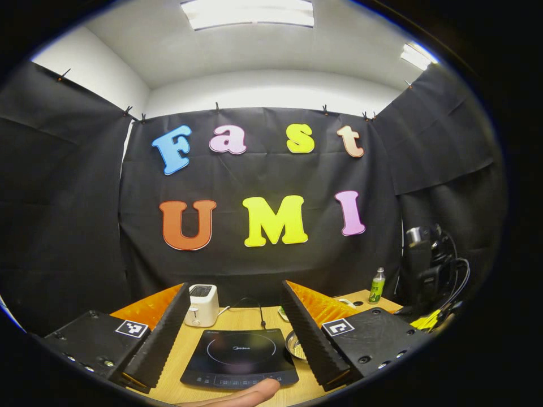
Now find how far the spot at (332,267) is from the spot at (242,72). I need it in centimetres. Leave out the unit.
267.8
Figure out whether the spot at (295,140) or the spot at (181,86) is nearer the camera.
spot at (295,140)
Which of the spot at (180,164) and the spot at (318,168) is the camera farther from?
spot at (318,168)
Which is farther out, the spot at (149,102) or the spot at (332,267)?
spot at (149,102)
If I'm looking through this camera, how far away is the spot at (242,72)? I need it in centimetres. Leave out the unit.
183.4
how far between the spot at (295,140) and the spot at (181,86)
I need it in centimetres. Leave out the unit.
200.5
